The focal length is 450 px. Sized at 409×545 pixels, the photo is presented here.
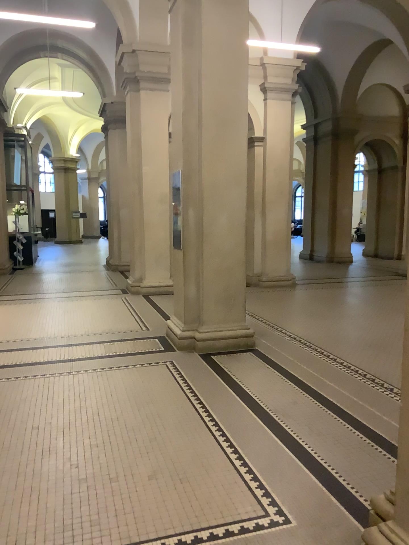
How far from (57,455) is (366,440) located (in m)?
2.06

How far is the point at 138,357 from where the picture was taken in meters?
4.86

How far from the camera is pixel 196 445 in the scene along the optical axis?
302 centimetres

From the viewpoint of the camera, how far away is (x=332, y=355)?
4.86 metres

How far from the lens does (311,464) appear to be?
9.19 feet

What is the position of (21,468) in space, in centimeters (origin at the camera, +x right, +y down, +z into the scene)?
(-111, 123, 275)

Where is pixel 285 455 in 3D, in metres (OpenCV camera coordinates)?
(0.52, 1.21, 2.89)

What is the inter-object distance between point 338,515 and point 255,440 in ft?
2.76

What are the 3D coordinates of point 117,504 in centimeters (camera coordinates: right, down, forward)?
(-46, 127, 240)

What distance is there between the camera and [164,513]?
2334 mm

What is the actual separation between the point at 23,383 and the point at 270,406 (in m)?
2.25

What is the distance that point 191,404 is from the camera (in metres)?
3.67

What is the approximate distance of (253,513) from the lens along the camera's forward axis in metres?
2.34

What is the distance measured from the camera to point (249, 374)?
14.3 feet

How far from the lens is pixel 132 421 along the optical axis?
336 cm
